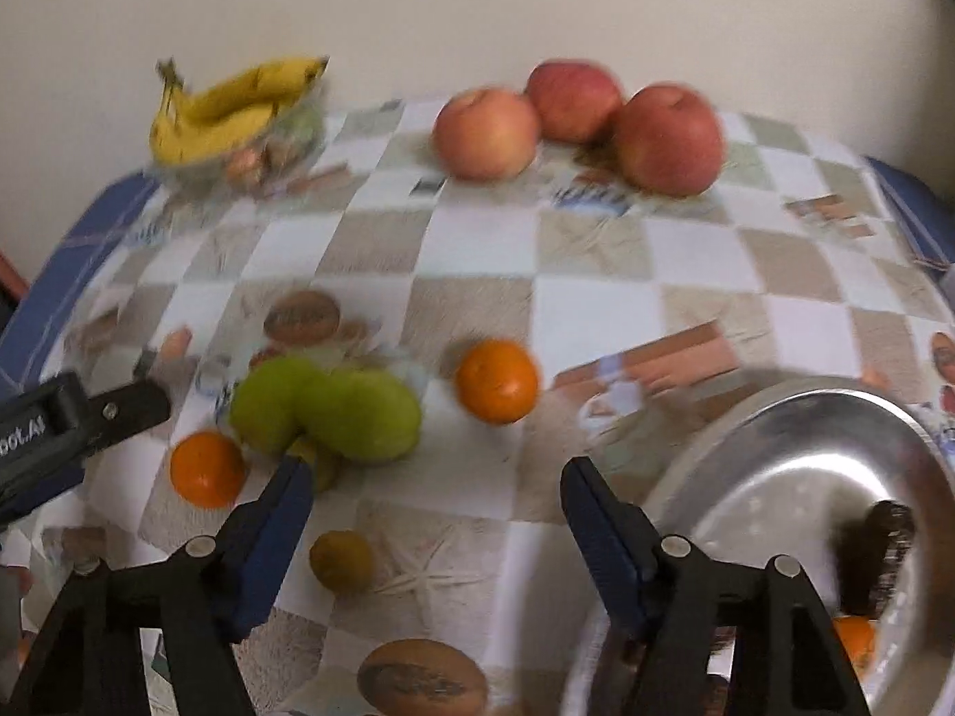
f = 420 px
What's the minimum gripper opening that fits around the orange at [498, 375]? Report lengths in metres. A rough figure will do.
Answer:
Something like 0.03 metres.
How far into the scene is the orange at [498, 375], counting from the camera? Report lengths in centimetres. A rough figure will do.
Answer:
About 17 centimetres from the camera.
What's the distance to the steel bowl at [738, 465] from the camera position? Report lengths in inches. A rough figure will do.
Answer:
Estimated at 5 inches.
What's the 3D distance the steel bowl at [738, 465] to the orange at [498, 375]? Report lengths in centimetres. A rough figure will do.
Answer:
~11 centimetres
